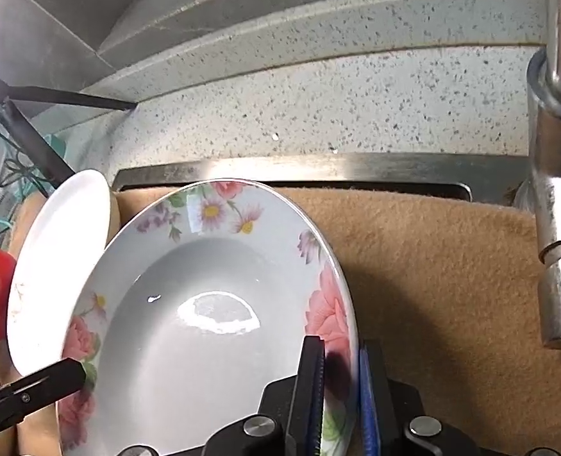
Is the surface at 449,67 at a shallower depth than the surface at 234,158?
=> Yes.
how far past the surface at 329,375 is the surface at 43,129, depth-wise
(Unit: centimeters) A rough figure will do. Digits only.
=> 51
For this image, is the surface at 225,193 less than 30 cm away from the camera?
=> Yes.
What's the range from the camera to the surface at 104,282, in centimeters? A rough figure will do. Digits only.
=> 21
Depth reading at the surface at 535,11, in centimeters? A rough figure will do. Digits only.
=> 18
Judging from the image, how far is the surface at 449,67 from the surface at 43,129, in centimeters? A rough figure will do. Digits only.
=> 68
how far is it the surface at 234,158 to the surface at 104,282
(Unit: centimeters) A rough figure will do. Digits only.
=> 14
